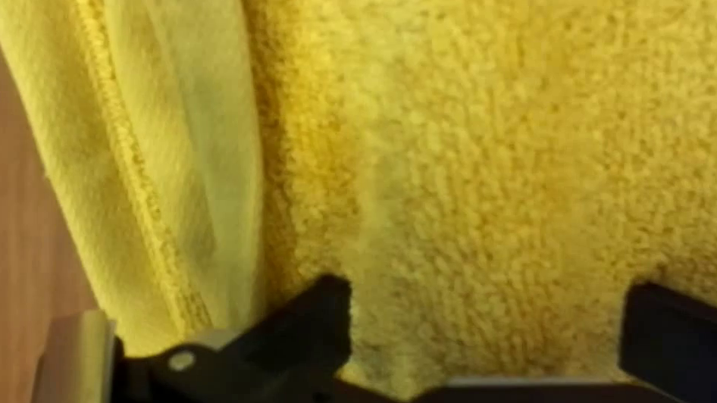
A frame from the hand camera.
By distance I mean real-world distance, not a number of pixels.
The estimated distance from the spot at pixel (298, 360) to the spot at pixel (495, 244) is 55 millimeters.
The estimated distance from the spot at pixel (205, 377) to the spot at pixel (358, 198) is 59 millimeters.
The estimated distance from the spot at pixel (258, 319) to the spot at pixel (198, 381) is 20 millimeters.
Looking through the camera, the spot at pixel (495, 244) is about 136 millimeters away.
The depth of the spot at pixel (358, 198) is 139 millimeters.
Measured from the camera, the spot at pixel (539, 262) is 137 millimeters away.
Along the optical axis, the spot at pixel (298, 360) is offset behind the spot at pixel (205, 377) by 22 millimeters.
